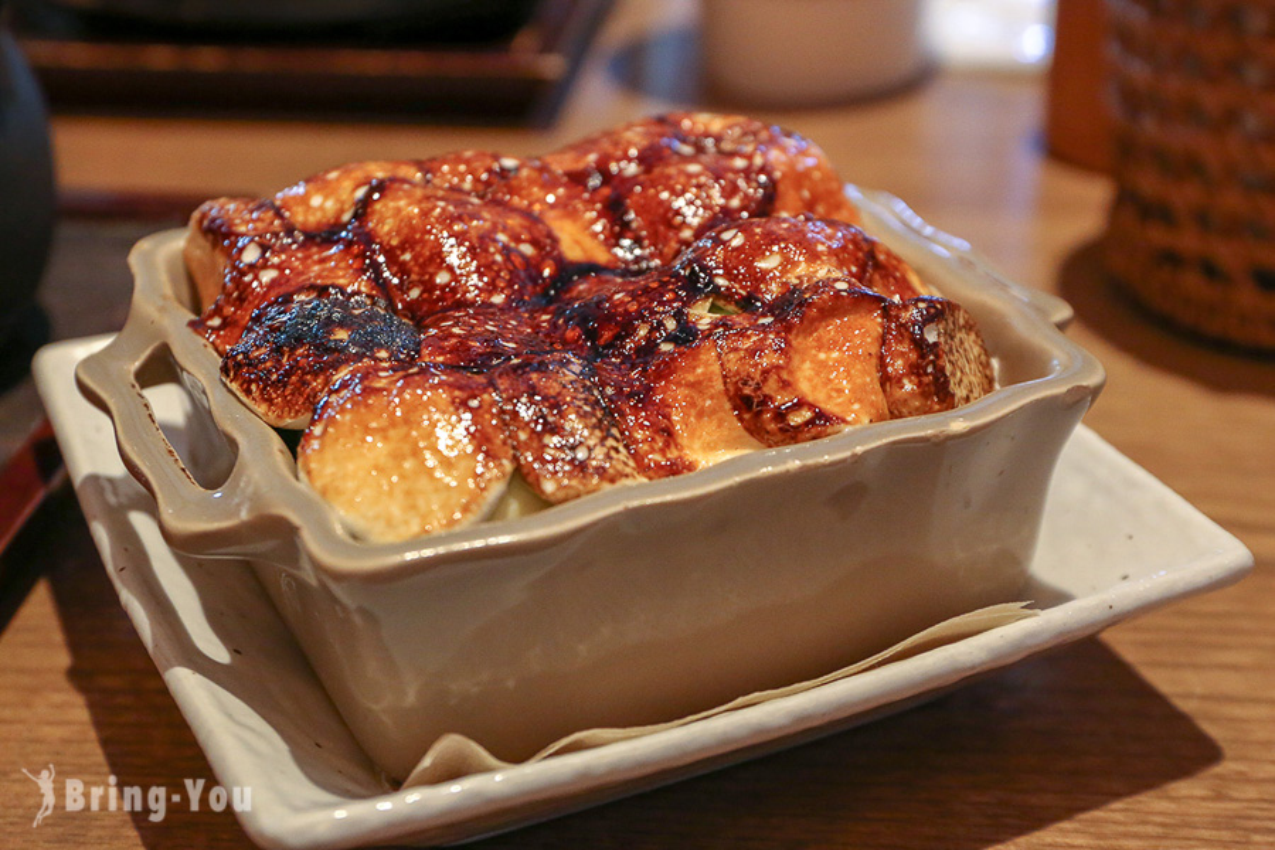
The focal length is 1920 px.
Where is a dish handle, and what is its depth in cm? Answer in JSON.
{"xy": [174, 479], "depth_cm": 31.1}
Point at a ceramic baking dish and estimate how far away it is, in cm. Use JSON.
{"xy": [622, 548], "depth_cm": 30.5}
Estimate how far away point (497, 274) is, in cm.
35.0
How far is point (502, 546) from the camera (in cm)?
29.3
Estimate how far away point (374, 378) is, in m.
0.314
